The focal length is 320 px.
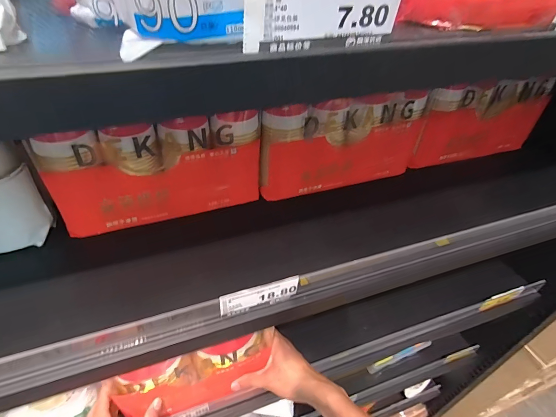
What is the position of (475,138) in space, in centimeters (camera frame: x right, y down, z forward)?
(36.2, -13.0, 61.0)

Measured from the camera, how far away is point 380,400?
3.364 feet

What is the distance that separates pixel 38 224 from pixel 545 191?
1.03 meters

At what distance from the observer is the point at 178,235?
0.60 metres

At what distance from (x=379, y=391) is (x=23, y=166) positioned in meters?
1.07

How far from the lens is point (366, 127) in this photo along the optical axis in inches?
19.42

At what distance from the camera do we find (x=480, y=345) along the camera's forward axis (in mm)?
938

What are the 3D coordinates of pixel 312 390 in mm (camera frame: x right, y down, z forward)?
(46, 249, 440)

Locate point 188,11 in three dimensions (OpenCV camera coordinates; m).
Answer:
(-0.047, -0.103, 0.162)

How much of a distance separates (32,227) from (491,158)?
78.8 centimetres

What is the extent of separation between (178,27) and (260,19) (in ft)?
0.15

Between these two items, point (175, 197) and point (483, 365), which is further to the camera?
point (483, 365)

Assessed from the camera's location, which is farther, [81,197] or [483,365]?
[483,365]

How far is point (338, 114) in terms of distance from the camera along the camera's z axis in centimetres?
45.9

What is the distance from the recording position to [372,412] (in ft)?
3.31

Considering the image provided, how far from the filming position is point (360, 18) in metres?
0.20

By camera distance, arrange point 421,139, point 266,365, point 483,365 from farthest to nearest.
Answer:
point 483,365 > point 421,139 > point 266,365

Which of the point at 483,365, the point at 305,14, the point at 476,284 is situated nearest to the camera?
the point at 305,14

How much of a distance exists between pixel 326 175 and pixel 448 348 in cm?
81.1

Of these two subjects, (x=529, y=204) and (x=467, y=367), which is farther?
(x=467, y=367)

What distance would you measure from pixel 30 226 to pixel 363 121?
48.0cm

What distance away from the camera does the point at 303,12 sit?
0.601 ft

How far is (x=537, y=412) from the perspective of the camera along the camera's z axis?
136.6cm
